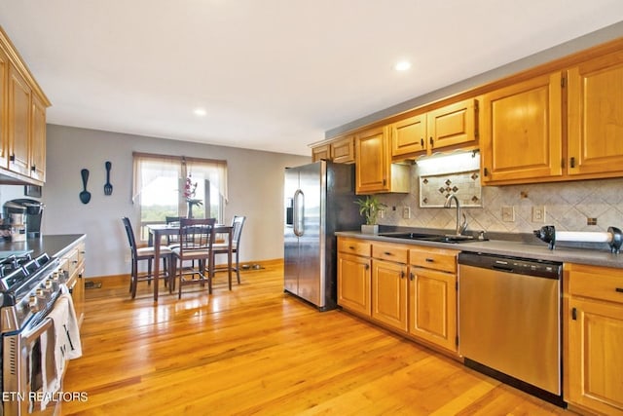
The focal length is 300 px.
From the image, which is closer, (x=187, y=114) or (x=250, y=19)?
(x=250, y=19)

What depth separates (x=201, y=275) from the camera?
4.46 m

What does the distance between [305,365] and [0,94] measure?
2738 millimetres

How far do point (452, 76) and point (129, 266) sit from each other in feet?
16.9

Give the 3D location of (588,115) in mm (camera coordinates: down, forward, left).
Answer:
(-573, 1889, -1716)

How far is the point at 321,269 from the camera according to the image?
3.51 m

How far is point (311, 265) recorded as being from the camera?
144 inches

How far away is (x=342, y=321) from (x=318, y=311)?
0.39 meters

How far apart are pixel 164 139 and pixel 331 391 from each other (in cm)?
480

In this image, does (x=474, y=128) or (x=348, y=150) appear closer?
(x=474, y=128)

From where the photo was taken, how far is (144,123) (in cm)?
433

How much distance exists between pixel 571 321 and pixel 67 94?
15.6 feet

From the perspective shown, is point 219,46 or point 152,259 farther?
point 152,259

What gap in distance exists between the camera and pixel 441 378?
2102 mm

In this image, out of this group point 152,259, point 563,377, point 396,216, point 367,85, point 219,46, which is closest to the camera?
point 563,377

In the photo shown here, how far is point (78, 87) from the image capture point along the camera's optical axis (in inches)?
120

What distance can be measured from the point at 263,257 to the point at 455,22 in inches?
202

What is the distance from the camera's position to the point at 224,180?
5684 mm

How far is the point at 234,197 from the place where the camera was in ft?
19.2

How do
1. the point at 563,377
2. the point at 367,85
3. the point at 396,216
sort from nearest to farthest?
the point at 563,377, the point at 367,85, the point at 396,216

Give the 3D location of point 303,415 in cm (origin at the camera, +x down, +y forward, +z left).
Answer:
(116, 171, 5)

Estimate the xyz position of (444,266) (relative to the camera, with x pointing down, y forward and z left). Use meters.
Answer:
(0.45, 2.36, -1.03)

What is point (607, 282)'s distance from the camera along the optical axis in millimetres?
1595
